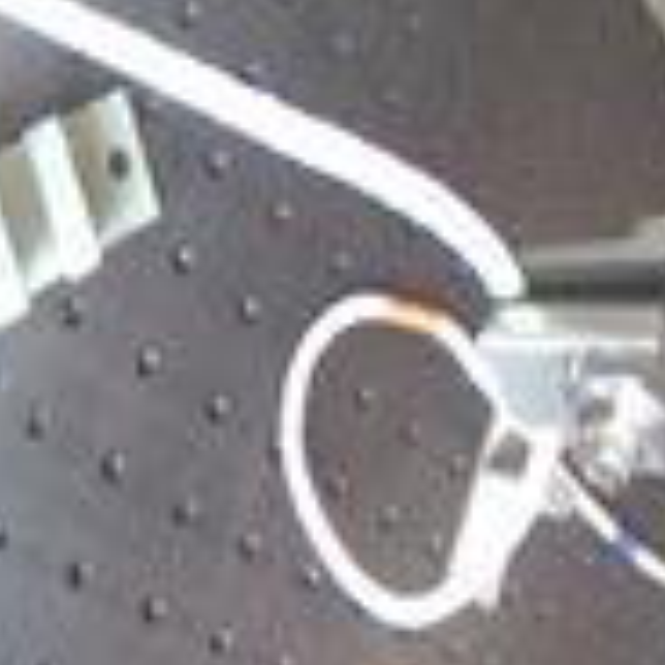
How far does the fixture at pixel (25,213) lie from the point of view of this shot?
19.3 cm.
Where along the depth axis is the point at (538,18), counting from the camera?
31.1 cm.
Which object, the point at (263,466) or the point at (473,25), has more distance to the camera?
The point at (473,25).
